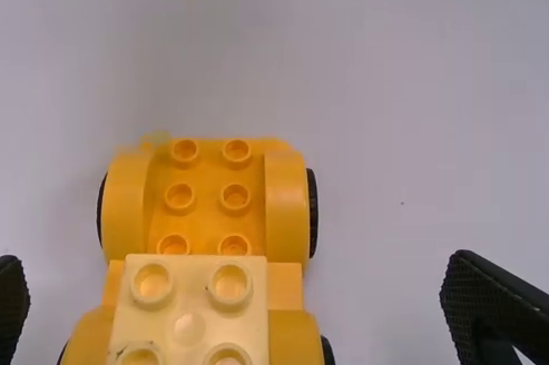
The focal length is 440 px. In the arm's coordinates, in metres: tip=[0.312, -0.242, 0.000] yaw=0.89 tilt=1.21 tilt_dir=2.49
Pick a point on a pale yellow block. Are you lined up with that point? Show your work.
Pale yellow block: pixel (192, 322)
Going straight down, the gripper lands at: (235, 277)
Error right in the picture ≈ -0.009 m
Error up in the picture ≈ -0.010 m
Picture right, in the arm's axes = (cos(yaw), sin(yaw)) = (cos(0.89), sin(0.89)) = (0.629, 0.777)
Picture up, in the arm's axes = (-sin(yaw), cos(yaw)) = (-0.777, 0.629)
Move = error right × picture right + error up × picture up = -0.009 × (0.629, 0.777) + (-0.010) × (-0.777, 0.629) = (0.002, -0.013) m
Target = tip + move = (0.312, -0.242) + (0.002, -0.013) = (0.314, -0.255) m
Length of the move = √(0.002² + (-0.013)²) = 0.013 m
Lined up (within 0.02 m)? 0.013 < 0.02, so yes
